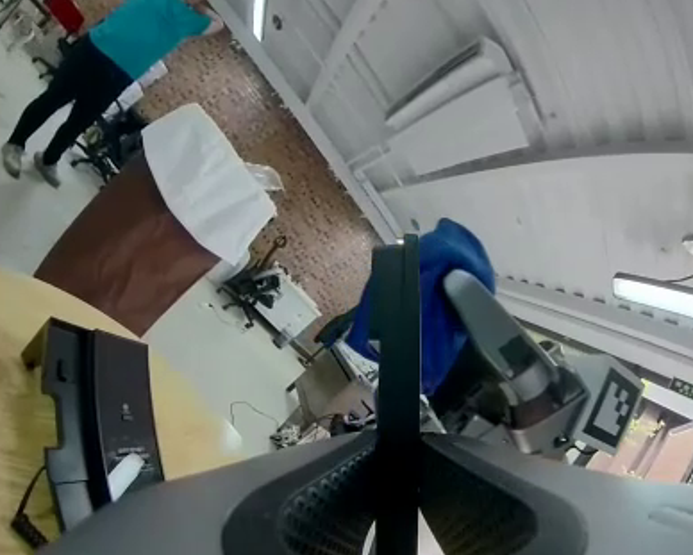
[request] Taking depth into account, what's the distance between the surface at [609, 414] and the surface at [615, 306]? [centimeters]
[reply] 292
[request] Give me the depth of the surface at [586, 304]. [centimeters]
[reply] 208
[request] depth from camera for the surface at [425, 132]
[centimeters]
[reply] 222
[request] does the camera sit more than 30 centimetres from the surface at [609, 414]
[reply] no
[request] camera to the surface at [424, 116] distance pls
[centimeters]
[reply] 211
